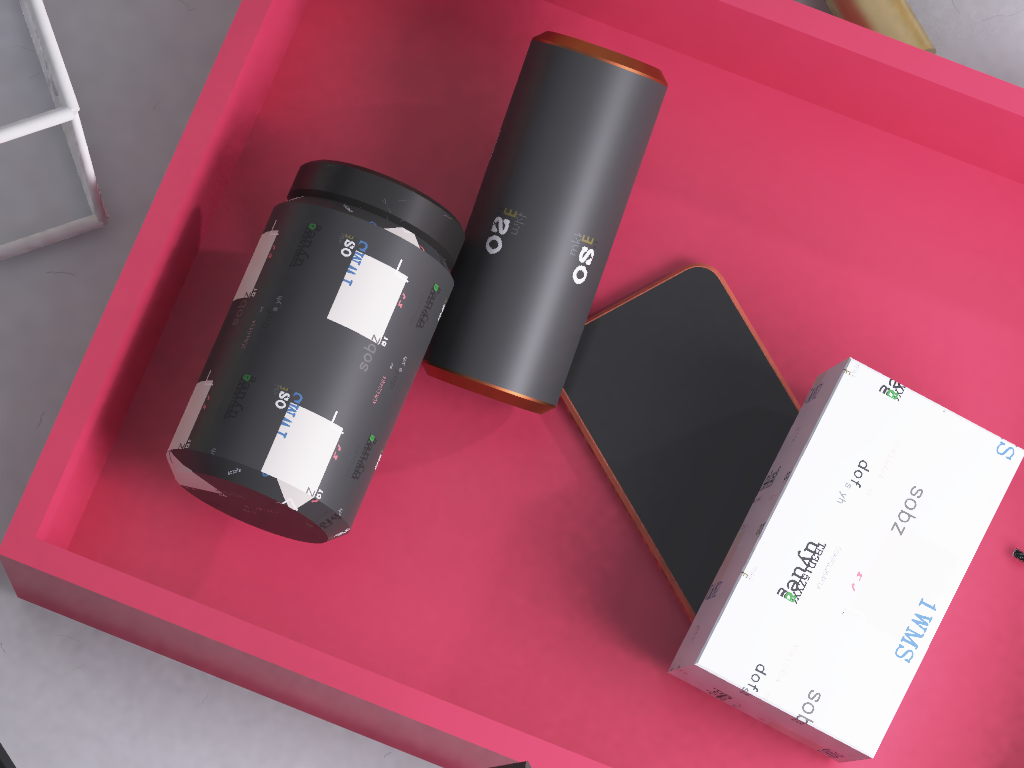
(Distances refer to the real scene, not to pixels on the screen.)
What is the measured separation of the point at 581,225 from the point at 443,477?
0.113m

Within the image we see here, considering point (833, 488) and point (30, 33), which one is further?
point (30, 33)

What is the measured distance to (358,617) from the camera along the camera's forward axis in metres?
1.668

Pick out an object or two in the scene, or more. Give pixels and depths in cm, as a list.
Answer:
- can (545, 221): 163.7 cm
- jar (318, 352): 159.9 cm

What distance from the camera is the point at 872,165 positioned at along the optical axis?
5.625ft

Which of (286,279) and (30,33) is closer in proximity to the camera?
(286,279)

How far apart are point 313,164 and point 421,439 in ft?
0.392

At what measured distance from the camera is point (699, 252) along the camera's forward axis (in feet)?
5.595

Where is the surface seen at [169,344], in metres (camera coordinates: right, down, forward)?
(-0.129, -0.015, 1.694)

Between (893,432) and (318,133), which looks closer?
(893,432)

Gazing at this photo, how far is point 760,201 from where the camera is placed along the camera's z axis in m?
1.711

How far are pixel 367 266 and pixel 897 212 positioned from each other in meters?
0.223

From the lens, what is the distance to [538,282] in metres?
1.638

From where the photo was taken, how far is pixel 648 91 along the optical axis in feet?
5.398

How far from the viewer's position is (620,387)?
1.683 m

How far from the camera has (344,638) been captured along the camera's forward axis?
1666mm

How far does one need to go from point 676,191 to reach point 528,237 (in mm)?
95

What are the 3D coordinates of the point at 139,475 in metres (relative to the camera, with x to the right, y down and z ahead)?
(-0.139, 0.034, 1.681)
